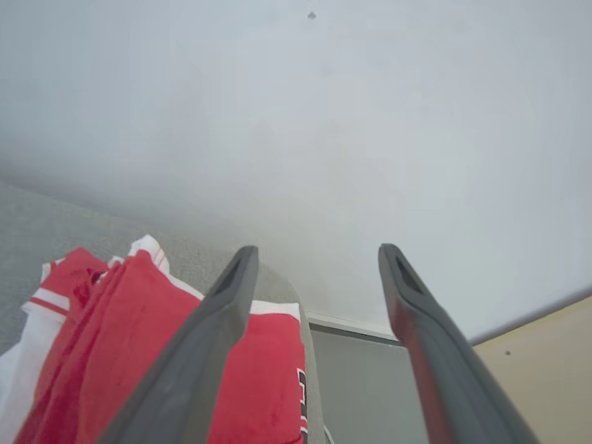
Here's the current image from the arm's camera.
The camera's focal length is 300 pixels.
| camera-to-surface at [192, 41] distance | 28 centimeters |
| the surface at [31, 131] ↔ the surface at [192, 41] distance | 19 centimeters |
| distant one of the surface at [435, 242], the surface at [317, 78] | the surface at [435, 242] |
